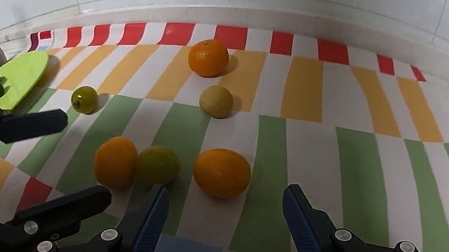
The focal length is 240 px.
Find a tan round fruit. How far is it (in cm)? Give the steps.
Pixel: (214, 100)
Edges: (199, 101), (233, 101)
Apparent span = 233 - 199 = 34 px
Physical span ≈ 2.8 cm
Depth = focal length * physical span / apparent span = 240 * 2.8 / 34 = 19.8 cm
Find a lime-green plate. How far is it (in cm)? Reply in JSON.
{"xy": [30, 70], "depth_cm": 26.6}
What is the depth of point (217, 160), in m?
0.139
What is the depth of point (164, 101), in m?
0.216
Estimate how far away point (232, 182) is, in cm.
13.3
